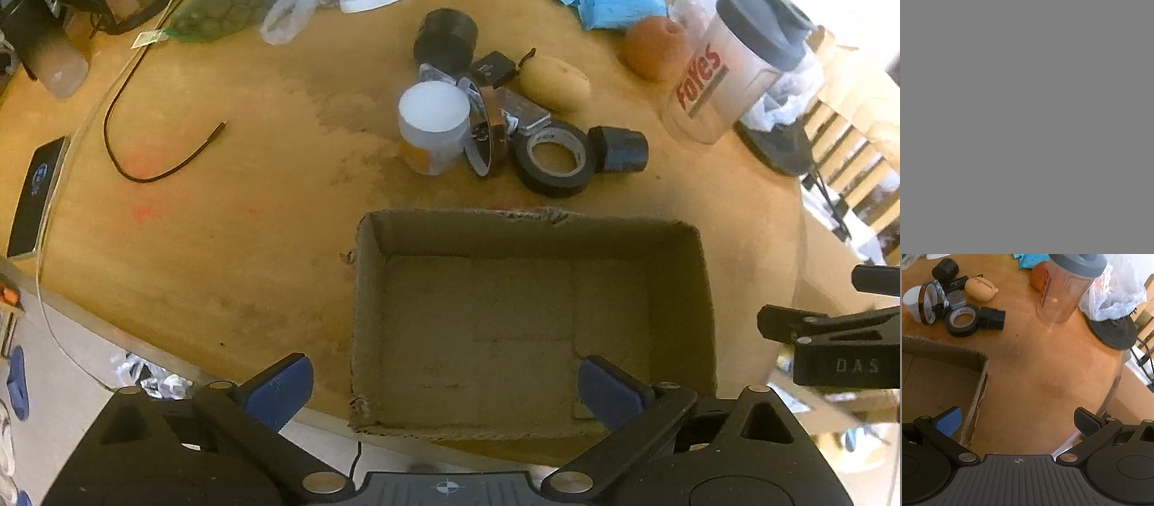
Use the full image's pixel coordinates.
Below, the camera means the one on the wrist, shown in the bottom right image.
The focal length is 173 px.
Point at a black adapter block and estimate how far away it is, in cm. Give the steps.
Position in the image: (992, 318)
Edge pixels: (978, 317), (1004, 321)
Apparent size = √((1004 - 978)² + (321 - 317)²) = 26 px
True size ≈ 4.7 cm
Depth = focal length × true size / apparent size = 173 × 4.7 / 26 = 31.3 cm
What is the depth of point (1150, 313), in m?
0.371
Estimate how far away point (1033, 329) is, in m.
0.345
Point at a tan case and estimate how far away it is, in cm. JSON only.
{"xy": [980, 288], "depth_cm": 31.9}
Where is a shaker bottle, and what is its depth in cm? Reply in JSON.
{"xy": [1069, 280], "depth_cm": 22.8}
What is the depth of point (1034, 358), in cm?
32.2
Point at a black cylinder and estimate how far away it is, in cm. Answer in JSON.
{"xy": [945, 268], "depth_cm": 32.1}
